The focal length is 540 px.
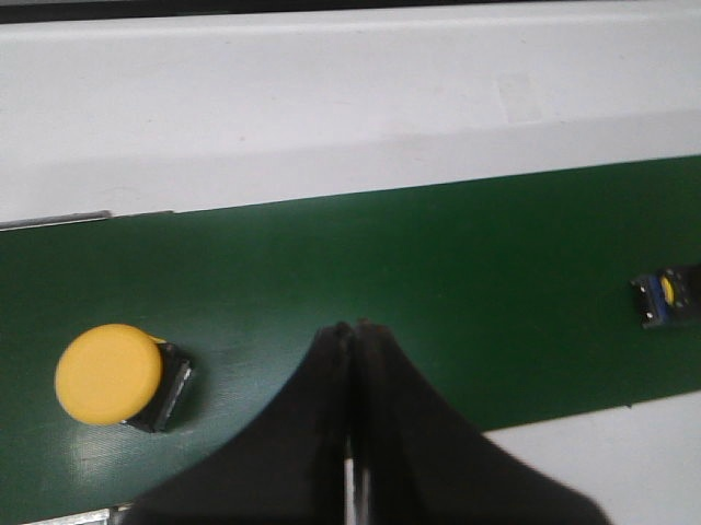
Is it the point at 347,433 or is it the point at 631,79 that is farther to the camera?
the point at 631,79

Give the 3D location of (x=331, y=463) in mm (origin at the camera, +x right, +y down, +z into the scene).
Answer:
(-3, 30, 73)

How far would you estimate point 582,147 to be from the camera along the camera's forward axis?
17.01 inches

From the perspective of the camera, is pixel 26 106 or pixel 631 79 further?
pixel 631 79

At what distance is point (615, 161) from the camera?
43.0cm

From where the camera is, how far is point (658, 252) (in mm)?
331

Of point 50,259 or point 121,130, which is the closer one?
point 50,259

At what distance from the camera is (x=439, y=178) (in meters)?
0.410

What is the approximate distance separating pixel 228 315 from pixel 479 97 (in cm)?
27.6

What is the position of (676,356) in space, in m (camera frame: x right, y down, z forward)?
(0.185, 0.067, 0.309)

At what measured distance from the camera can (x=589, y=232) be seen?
0.331m

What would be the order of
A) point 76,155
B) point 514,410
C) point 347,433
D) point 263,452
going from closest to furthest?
point 263,452 → point 347,433 → point 514,410 → point 76,155

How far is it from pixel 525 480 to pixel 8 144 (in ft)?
1.395

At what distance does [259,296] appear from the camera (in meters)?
0.297

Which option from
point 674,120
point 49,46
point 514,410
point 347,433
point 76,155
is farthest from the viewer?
point 674,120

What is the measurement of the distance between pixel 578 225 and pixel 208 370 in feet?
0.765

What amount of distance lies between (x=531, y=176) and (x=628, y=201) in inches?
2.47

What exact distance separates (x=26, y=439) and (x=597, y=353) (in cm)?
30.1

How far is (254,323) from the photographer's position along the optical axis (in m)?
0.292

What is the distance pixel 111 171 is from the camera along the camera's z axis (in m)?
0.384

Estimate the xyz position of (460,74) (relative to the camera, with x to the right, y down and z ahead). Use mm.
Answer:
(90, -136, 447)

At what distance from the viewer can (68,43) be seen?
0.419 metres

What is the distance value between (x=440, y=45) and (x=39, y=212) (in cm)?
33.4
